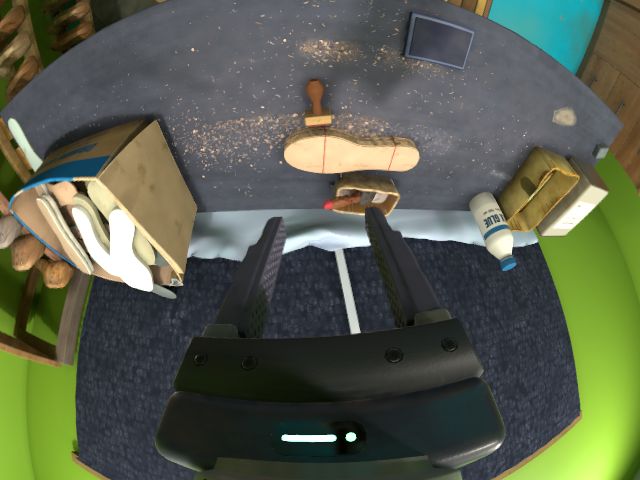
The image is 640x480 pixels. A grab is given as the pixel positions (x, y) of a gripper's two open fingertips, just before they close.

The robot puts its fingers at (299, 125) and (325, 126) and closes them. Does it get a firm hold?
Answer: No

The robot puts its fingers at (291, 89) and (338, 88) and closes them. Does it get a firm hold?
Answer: Yes

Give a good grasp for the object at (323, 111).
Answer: [[301, 98], [328, 100]]

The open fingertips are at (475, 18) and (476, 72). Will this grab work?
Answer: No

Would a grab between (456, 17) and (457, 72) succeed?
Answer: Yes

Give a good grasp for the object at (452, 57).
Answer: [[433, 68], [446, 12]]

